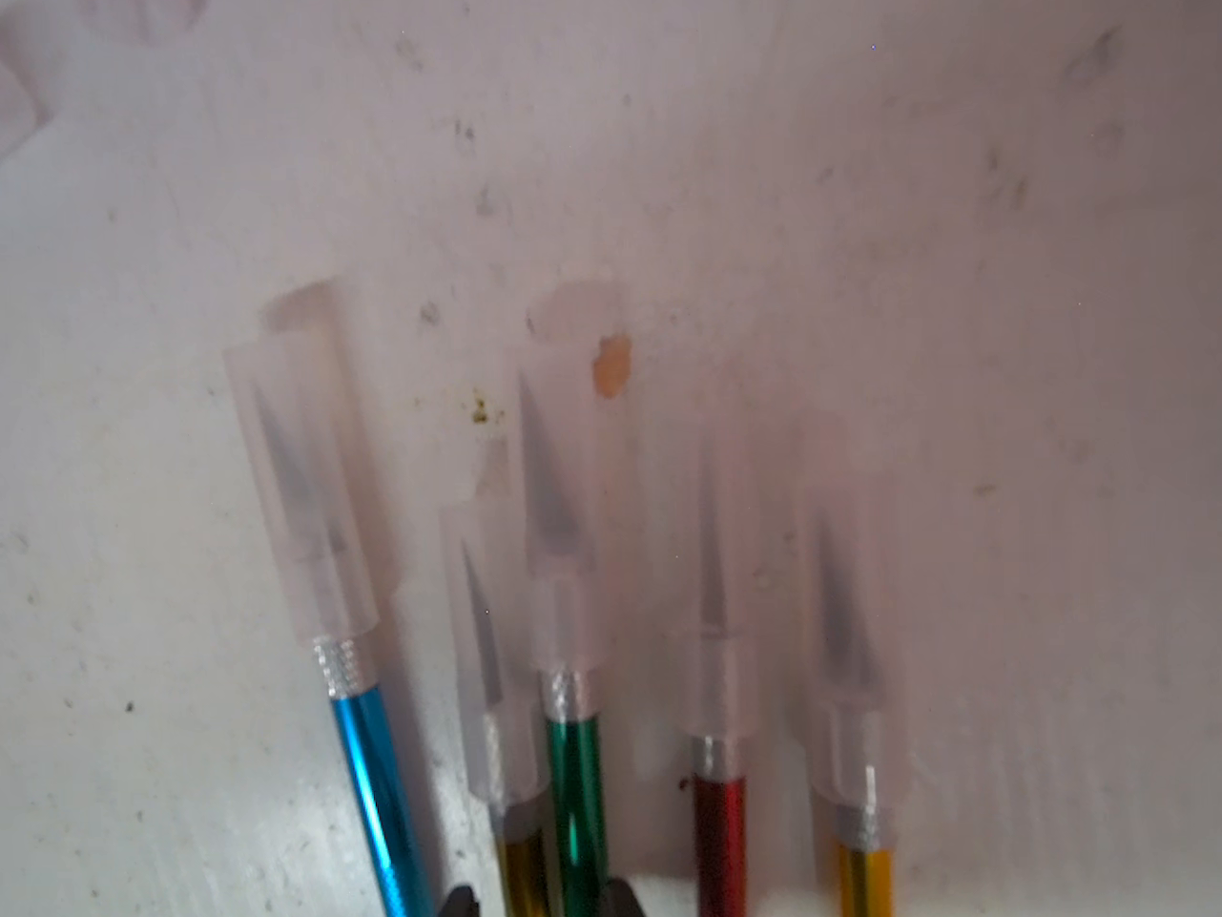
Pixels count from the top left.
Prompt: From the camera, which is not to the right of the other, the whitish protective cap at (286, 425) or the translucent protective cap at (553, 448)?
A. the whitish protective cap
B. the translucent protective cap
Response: A.

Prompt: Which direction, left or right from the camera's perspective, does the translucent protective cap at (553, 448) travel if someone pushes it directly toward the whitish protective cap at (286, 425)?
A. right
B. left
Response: B.

